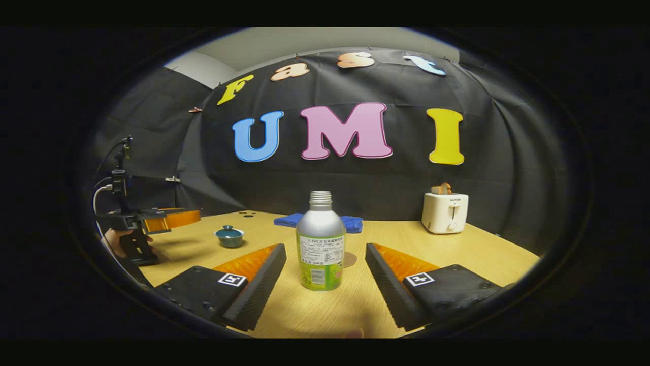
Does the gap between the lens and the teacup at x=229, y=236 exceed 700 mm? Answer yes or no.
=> No.
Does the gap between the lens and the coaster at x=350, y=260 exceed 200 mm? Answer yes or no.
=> Yes.
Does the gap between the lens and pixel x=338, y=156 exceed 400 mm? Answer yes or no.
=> Yes.
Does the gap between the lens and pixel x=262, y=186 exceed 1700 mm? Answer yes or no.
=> No.
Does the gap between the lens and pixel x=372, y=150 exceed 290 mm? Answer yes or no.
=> Yes.
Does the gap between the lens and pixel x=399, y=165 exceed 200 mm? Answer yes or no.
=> Yes.
